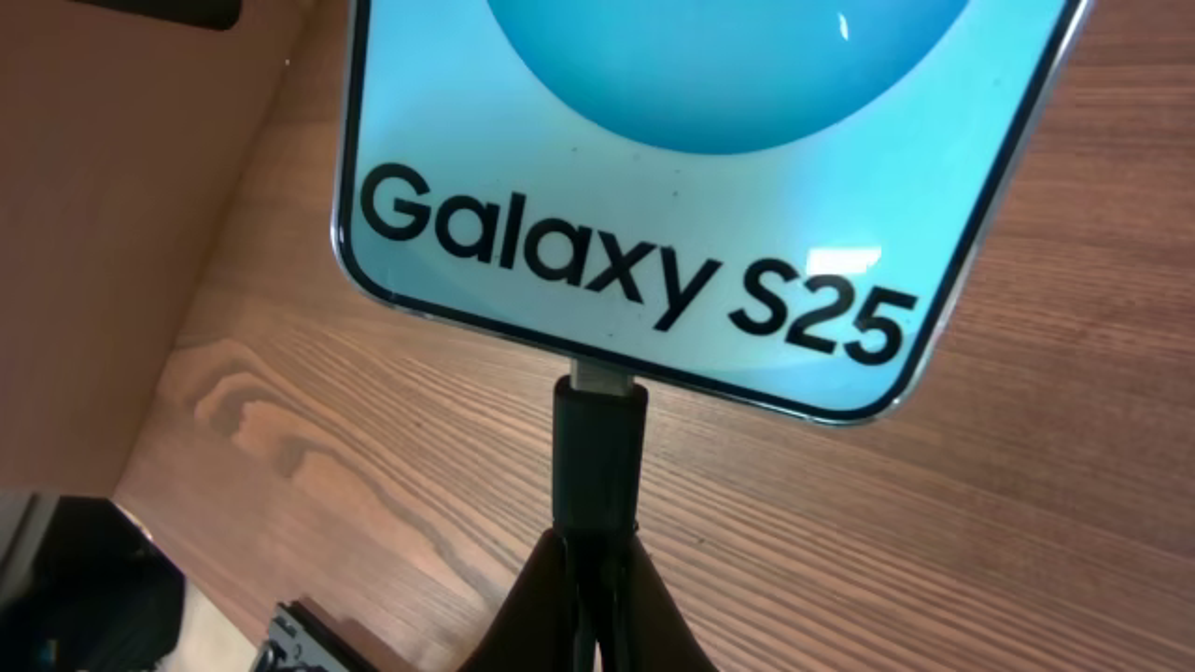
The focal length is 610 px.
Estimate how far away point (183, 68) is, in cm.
68.7
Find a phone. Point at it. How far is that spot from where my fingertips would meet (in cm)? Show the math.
Where the fingertips would meet: pixel (590, 556), depth ≈ 9.5 cm
Phone: pixel (669, 187), depth ≈ 6.4 cm
Forward = object depth − fingertip depth = 6.4 − 9.5 = -3.1 cm
Right of the fingertips ≈ 0.8 cm
Down from the fingertips ≈ -5.0 cm
Total distance = √(forward² + right² + down²) = √((-3.1)² + 0.8² + (-5.0)²) = 5.9 cm
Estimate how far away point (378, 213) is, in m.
0.069
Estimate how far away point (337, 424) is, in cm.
55.6
